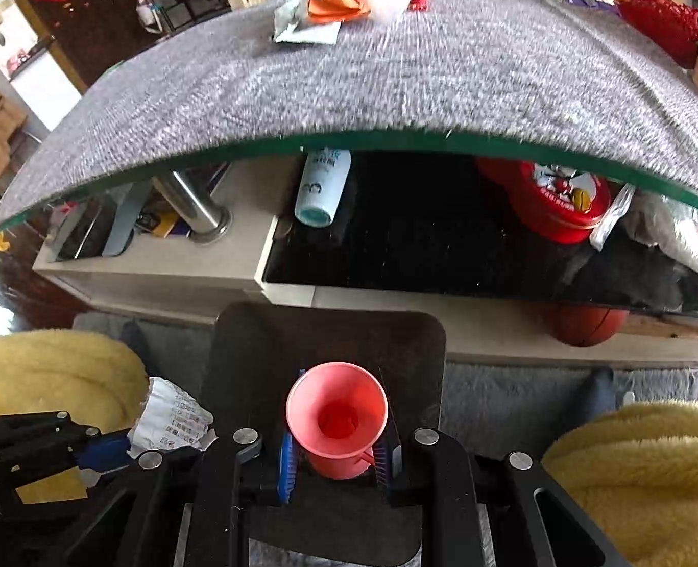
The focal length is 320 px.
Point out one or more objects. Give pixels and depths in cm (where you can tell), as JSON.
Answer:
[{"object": "orange wrapper", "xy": [333, 1]}, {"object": "grey mat", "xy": [384, 68], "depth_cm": 12.4}, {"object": "cup", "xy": [337, 409], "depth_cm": 9.7}, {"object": "spray bottle", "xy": [323, 184], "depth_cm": 27.7}]

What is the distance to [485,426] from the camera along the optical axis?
0.37m

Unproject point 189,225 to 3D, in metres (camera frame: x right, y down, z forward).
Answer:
(-0.166, -0.063, 0.297)

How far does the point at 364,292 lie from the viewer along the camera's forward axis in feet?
0.90

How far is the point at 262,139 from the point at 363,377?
0.10 m

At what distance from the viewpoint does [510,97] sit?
3.98 inches

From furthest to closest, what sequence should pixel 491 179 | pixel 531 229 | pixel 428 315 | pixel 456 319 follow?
pixel 456 319 → pixel 491 179 → pixel 531 229 → pixel 428 315

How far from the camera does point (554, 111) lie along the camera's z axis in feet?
0.31

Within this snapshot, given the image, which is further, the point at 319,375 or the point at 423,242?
the point at 423,242

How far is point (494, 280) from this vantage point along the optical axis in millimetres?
250

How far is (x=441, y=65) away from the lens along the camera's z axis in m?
0.12

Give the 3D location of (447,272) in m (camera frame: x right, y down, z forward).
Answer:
(0.084, -0.010, 0.260)

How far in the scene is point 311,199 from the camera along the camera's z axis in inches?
10.76

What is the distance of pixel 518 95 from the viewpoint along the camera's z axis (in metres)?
0.10

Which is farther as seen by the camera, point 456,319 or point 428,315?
point 456,319

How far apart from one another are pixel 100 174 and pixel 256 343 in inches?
6.76

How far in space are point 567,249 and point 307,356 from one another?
25.8 centimetres

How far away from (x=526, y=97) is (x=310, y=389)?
14.2 centimetres
